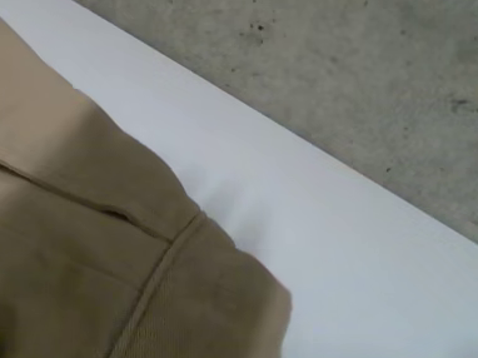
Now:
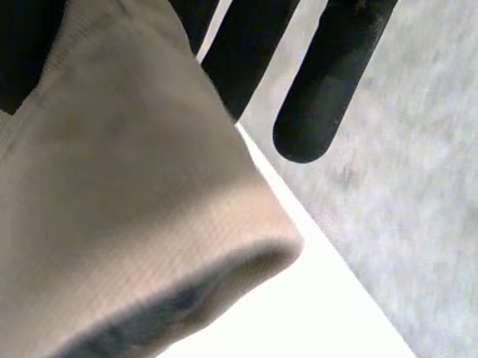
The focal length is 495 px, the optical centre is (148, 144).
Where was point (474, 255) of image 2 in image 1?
[425, 56]
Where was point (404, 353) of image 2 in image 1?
[392, 198]
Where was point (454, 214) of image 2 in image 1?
[387, 19]
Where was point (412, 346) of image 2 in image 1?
[396, 188]
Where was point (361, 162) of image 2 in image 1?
[265, 6]
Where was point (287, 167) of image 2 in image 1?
[187, 50]
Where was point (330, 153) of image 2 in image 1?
[228, 12]
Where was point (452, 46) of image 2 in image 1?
out of view
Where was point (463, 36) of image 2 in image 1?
out of view
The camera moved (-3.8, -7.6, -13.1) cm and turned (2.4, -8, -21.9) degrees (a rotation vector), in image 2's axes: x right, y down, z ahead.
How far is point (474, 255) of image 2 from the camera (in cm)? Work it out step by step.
Match in image 1: (425, 56)
Lens distortion: too large to triangulate
Depth ~ 55.2 cm
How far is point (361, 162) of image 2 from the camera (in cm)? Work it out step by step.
Match in image 1: (265, 6)
Lens distortion: small
Corrected for the turn = (265, 6) rotated by (-2.4, 8, 21.9) degrees = (380, 90)
Shift in y = 90 - 162 = -72 px
Pixels from centre = 90 - 144 = -54 px
Depth = (focal length * move down - pixels from centre * move ahead) / shift = (495 * (-7.6) - (-54) * (-13.1)) / (-72) = (-3762 - 707.4) / (-72) = -4469.4 / (-72) = 62.1 cm
